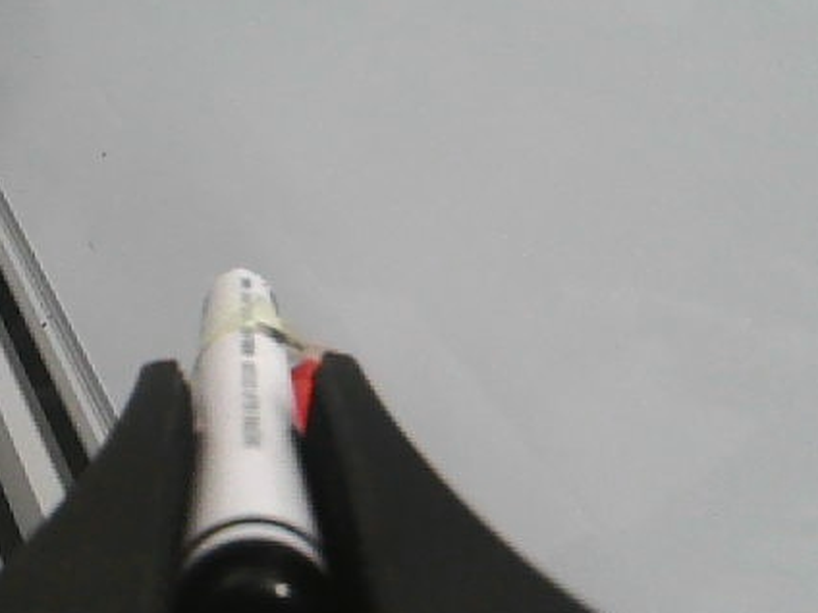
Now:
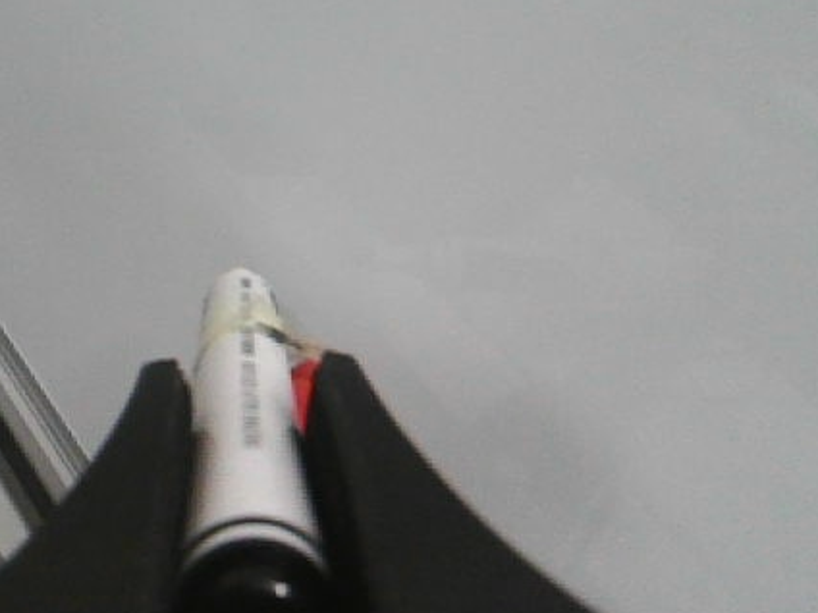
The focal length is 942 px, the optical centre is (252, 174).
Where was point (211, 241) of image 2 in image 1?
hidden
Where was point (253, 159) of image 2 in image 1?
[364, 287]
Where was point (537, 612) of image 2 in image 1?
on the gripper
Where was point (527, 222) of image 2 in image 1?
[611, 377]
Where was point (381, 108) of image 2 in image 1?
[484, 258]
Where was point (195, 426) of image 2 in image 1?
on the gripper
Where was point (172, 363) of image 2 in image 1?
on the gripper
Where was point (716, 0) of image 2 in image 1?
[792, 205]
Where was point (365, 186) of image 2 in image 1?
[465, 324]
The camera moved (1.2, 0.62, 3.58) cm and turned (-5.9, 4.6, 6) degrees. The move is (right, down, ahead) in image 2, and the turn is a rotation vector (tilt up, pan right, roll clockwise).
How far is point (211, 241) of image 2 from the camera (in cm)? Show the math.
Match in image 1: hidden, so can't triangulate
Depth ≈ 25.9 cm
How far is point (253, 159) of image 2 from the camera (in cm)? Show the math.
Match in image 1: (364, 287)
Lens distortion: small
With the camera's turn undone = (364, 287) rotated by (5.9, -4.6, -6) degrees = (293, 181)
Shift in x = 293 - 253 = 40 px
Pixels from centre = 293 - 252 = 41 px
Depth = (focal length * move right - pixels from centre * move ahead) / shift = (942 * 1.2 - 41 * 3.58) / 40 = (1130.4 - 146.78) / 40 = 983.62 / 40 = 24.6 cm
